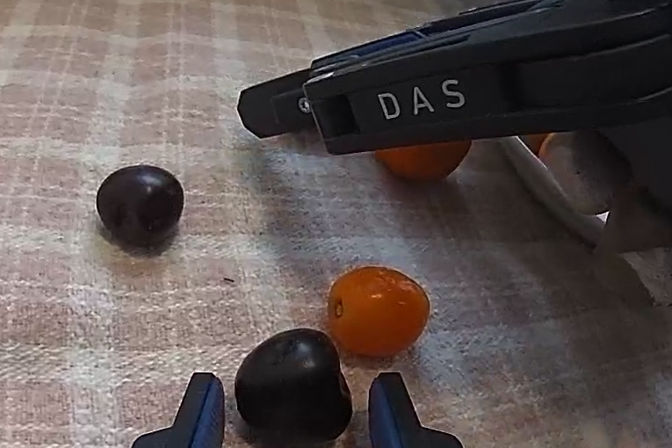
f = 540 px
To put the dark plum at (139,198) where the orange at (378,309) is, should it go right or left in the photo? Answer in JSON. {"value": "right"}
Would the robot find the dark plum narrow enough for its fingers, which open to 50 mm? Answer in JSON. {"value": true}
The orange at (378,309) narrower than 57 mm? Answer in JSON. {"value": true}
Picture-wise, does getting the dark plum to the orange at (378,309) require moving it down or up? Answer in JSON. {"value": "down"}
